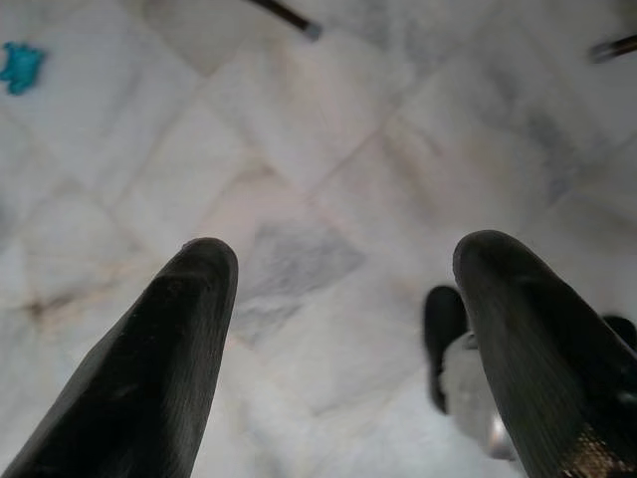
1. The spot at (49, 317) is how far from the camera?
I'd estimate 728mm.
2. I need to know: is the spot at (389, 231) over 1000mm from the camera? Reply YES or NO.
NO.
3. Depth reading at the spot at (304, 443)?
It's about 641mm away.
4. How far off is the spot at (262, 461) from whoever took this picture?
I'd estimate 648mm.
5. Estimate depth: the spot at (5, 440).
The spot at (5, 440) sits about 721mm away.
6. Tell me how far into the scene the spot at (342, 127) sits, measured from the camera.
Estimated at 661mm.
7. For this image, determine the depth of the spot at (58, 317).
I'd estimate 724mm.
